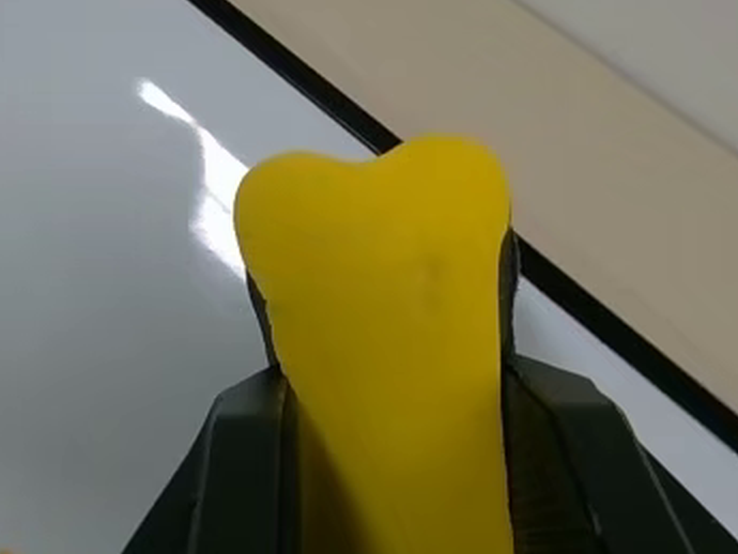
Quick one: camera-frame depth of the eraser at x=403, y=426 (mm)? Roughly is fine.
92 mm
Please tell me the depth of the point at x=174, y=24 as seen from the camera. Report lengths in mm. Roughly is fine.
155 mm
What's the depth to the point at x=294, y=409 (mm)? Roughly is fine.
90 mm
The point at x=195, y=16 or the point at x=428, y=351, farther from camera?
the point at x=195, y=16
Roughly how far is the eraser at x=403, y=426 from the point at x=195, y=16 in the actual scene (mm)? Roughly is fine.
98 mm
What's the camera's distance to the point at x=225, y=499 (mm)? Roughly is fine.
69 mm
